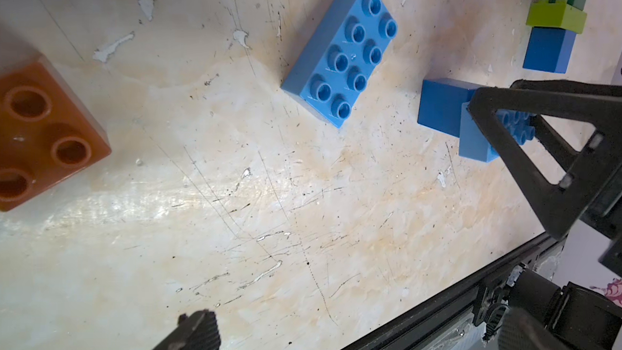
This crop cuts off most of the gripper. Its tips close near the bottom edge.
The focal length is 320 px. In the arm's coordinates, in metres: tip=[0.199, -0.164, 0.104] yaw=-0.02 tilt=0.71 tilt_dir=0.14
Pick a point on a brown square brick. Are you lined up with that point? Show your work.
Brown square brick: pixel (8, 132)
Spot straight below the gripper: (234, 202)
Offset right in the picture: about -0.065 m
Offset up in the picture: about 0.054 m
Picture right, in the arm's axes = (cos(yaw), sin(yaw)) = (cos(-0.02), sin(-0.02)) = (1.000, -0.020)
Picture up, in the arm's axes = (-sin(yaw), cos(yaw)) = (0.020, 1.000)
Move = offset right * picture right + offset up * picture up = -0.065 * (1.000, -0.020) + 0.054 * (0.020, 1.000) = (-0.064, 0.055) m
New position = tip + move = (0.199, -0.164) + (-0.064, 0.055) = (0.135, -0.109) m
Distance to move = sqrt((-0.064)^2 + 0.055^2) = 0.084 m
Lined up (within 0.02 m)? 0.084 >= 0.02, so no
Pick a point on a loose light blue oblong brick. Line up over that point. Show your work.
Loose light blue oblong brick: pixel (341, 54)
Spot straight below the gripper: (234, 202)
Offset right in the picture: about 0.051 m
Offset up in the picture: about 0.067 m
Picture right, in the arm's axes = (cos(yaw), sin(yaw)) = (cos(-0.02), sin(-0.02)) = (1.000, -0.020)
Picture up, in the arm's axes = (-sin(yaw), cos(yaw)) = (0.020, 1.000)
Move = offset right * picture right + offset up * picture up = 0.051 * (1.000, -0.020) + 0.067 * (0.020, 1.000) = (0.052, 0.066) m
New position = tip + move = (0.199, -0.164) + (0.052, 0.066) = (0.251, -0.098) m
Distance to move = sqrt(0.052^2 + 0.066^2) = 0.084 m
Lined up before moving (within 0.02 m)? 0.084 >= 0.02, so no
